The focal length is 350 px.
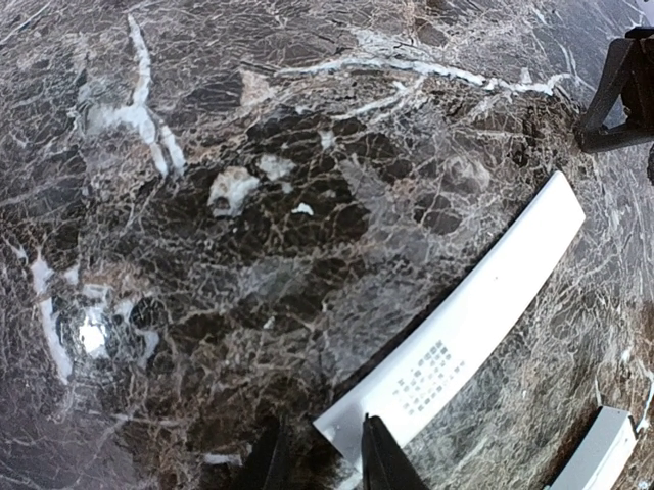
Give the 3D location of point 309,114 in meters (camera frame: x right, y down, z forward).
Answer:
(-0.003, -0.044, 0.111)

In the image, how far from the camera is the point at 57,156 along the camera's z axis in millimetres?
89

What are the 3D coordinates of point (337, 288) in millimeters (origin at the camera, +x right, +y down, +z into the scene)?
(6, 13, 106)

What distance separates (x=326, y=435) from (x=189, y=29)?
0.479 feet

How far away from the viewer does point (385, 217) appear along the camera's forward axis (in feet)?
0.37

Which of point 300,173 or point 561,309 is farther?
point 561,309

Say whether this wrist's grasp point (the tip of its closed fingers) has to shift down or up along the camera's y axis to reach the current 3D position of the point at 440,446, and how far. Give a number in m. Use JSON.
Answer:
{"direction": "down", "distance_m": 0.019}

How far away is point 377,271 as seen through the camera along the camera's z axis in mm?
110

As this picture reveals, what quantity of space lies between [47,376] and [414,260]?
12.5 cm

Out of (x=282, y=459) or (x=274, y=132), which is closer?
(x=282, y=459)

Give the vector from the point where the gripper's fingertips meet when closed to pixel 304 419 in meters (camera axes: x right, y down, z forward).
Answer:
(-0.007, -0.001, 0.006)

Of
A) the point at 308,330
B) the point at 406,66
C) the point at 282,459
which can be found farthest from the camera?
the point at 406,66

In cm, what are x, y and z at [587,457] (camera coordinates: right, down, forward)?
(12.8, 10.1, 11.2)

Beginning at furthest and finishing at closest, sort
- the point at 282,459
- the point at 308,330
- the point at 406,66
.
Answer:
the point at 406,66 → the point at 308,330 → the point at 282,459

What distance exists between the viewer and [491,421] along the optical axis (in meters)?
0.11

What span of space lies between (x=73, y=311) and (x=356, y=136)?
107 millimetres

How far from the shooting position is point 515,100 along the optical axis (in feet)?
0.46

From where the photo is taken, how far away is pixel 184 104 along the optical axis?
0.10 m

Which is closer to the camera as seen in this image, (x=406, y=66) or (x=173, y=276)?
(x=173, y=276)

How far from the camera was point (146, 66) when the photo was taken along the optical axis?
0.326 feet

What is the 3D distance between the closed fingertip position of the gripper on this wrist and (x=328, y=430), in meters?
0.007

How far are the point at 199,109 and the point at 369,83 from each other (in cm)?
6.1

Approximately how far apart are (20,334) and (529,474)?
0.682ft

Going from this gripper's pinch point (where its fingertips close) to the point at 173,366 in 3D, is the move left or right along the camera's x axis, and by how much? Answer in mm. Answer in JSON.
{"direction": "left", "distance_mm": 44}

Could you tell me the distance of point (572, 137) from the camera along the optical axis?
0.487ft

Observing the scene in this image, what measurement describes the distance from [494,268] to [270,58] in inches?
4.36

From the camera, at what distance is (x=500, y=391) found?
0.383ft
